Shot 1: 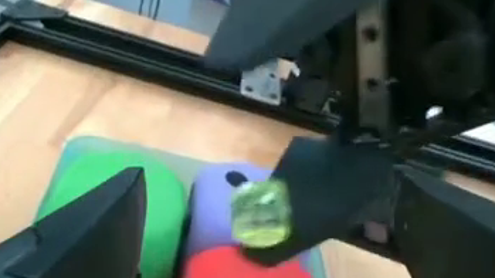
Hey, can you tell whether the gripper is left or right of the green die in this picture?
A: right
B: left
A

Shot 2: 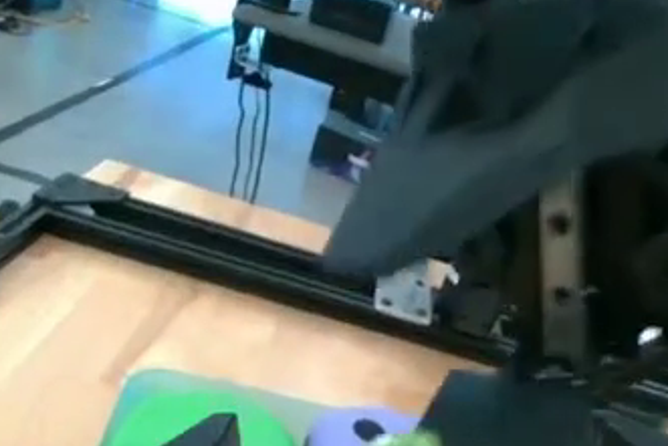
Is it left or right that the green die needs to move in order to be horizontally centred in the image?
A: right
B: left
A

